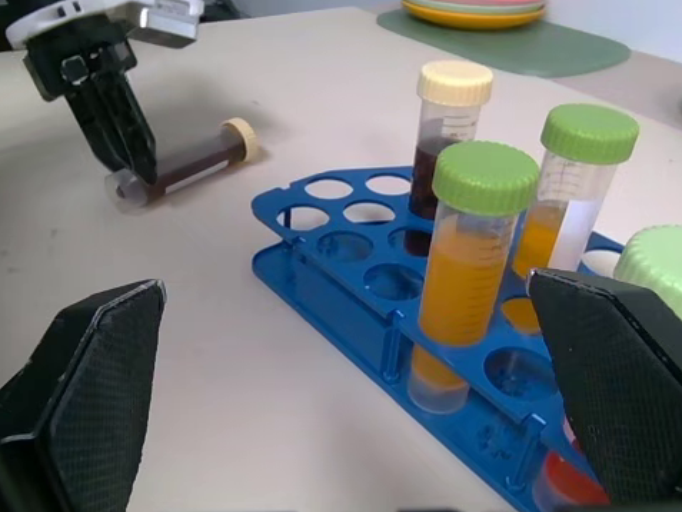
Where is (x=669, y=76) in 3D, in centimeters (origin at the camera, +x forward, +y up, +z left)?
(64.1, 19.5, -35.8)

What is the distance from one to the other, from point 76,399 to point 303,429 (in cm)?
18.6

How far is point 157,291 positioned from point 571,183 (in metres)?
0.184

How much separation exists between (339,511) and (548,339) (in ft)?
0.467

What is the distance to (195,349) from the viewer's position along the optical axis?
0.902ft

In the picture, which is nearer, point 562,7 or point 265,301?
point 265,301

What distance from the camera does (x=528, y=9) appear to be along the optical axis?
0.750 meters

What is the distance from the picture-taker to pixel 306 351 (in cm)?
27.8

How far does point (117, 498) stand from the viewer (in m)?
0.073

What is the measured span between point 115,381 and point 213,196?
327mm

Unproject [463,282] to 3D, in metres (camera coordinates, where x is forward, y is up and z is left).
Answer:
(0.207, -0.010, -0.045)

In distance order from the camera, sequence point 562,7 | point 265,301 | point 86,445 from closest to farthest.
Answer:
point 86,445 → point 265,301 → point 562,7

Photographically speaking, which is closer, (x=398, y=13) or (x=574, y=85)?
(x=574, y=85)

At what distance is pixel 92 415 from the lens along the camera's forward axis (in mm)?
67

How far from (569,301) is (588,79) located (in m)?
0.622

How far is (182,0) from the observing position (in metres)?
0.330

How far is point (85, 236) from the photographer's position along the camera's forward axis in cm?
34.6

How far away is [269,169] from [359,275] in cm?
19.7

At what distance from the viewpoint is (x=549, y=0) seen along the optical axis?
0.811 meters

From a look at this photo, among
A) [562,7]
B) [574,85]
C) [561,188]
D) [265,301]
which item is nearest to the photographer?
[561,188]

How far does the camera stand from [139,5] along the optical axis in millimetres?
313

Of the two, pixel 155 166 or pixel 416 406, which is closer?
pixel 416 406

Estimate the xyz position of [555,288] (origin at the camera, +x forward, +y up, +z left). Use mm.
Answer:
(97, -6, -36)
